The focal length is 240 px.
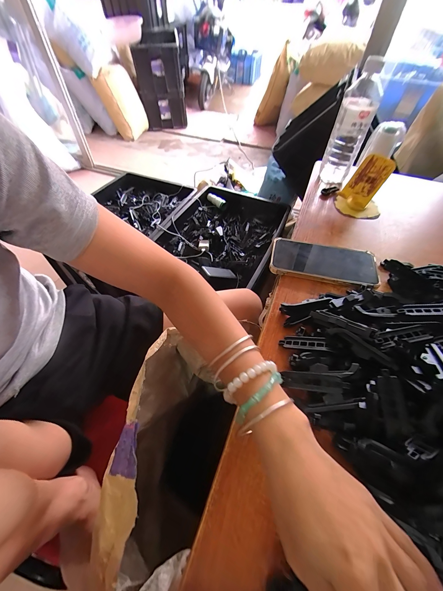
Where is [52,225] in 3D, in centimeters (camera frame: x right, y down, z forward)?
(-13.0, -5.4, 18.3)

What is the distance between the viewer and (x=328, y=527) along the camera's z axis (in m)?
0.153

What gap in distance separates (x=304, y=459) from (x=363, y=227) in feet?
1.462

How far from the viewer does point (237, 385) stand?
0.208m

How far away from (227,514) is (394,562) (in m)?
0.122

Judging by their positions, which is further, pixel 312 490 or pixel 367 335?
pixel 367 335

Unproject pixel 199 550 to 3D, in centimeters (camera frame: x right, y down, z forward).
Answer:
(-1.8, 20.9, 19.4)

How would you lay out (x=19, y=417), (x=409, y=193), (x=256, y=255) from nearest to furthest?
(x=19, y=417), (x=409, y=193), (x=256, y=255)

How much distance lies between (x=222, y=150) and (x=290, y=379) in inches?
91.84

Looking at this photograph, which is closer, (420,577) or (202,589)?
(420,577)

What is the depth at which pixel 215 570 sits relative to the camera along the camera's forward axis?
7.35 inches

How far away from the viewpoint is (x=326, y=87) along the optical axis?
152.0 centimetres

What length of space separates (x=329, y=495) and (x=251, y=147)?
247.9cm

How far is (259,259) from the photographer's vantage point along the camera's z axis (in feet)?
2.863

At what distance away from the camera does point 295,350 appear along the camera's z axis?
0.292m

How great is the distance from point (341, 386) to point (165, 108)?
285.7 cm

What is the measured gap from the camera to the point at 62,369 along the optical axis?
0.306 metres

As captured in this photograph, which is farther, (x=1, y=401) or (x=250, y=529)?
(x=1, y=401)

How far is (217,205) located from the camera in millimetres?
1060

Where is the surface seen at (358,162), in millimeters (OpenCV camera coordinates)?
(347, -337, 599)

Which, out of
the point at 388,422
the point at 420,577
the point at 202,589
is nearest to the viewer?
the point at 420,577

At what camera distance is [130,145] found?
7.275 ft

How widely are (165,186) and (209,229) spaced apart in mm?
408
